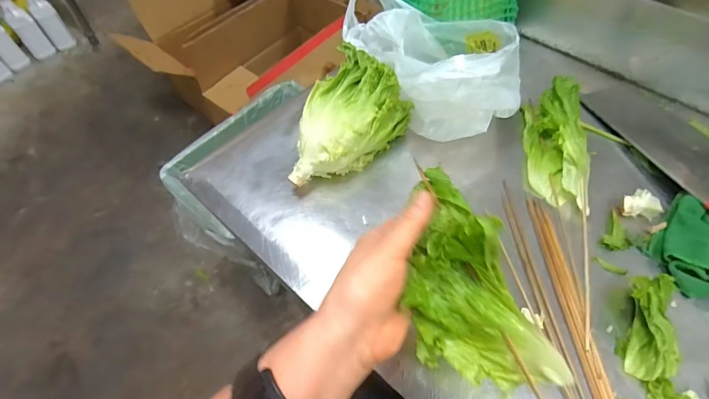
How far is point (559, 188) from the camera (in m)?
0.455
